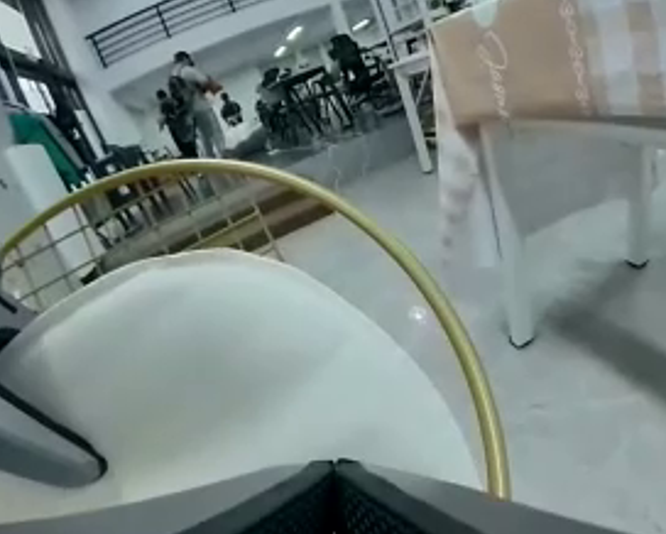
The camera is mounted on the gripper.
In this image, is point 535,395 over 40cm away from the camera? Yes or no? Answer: yes
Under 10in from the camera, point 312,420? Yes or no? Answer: yes
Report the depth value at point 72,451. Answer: 15.0cm
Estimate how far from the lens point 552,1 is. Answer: 35.0cm
